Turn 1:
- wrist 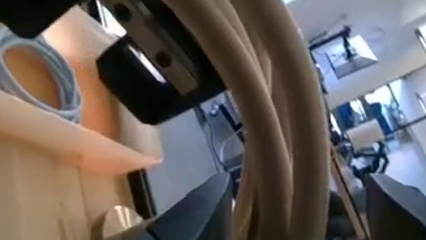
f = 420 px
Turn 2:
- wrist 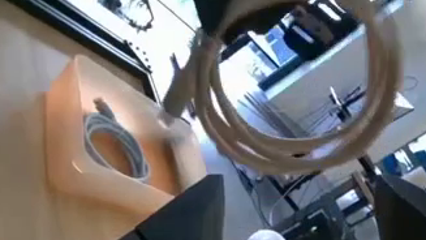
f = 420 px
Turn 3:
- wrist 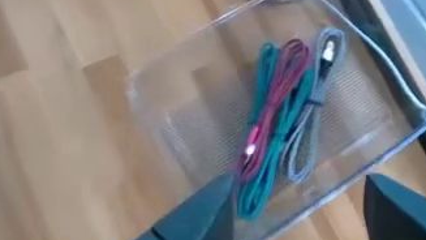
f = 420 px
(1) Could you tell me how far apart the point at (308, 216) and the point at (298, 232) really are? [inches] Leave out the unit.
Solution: 0.7
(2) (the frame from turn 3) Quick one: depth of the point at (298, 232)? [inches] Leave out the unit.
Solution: 15.6
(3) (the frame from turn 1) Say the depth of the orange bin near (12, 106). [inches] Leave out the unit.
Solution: 15.6
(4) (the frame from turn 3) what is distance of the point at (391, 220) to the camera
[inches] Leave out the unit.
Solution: 3.2
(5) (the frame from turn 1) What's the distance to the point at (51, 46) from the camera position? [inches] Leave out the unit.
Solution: 21.1
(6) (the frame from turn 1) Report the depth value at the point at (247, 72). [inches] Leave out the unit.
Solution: 3.3
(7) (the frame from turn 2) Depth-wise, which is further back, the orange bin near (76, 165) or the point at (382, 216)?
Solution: orange bin near (76, 165)
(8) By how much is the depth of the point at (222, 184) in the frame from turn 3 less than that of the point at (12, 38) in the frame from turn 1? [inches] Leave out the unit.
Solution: 15.5
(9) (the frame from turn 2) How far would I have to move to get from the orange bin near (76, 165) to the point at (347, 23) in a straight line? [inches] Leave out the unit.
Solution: 12.9
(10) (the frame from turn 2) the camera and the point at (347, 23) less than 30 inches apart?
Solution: yes
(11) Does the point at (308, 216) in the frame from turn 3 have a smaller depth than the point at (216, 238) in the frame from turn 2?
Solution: no
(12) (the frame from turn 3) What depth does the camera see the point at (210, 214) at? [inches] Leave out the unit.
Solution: 3.2
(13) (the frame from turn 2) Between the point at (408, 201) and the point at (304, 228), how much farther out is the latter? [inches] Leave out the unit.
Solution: 116.0
